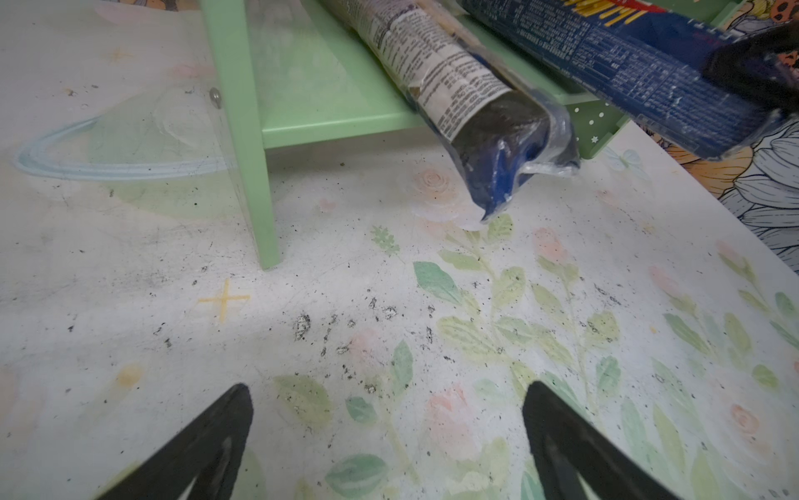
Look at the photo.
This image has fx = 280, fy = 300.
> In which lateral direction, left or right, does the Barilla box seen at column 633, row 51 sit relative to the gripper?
right
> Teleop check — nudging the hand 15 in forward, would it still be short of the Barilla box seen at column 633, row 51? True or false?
false
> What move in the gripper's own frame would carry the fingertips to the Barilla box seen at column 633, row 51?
right 7.4 in / up 4.4 in / forward 7.3 in
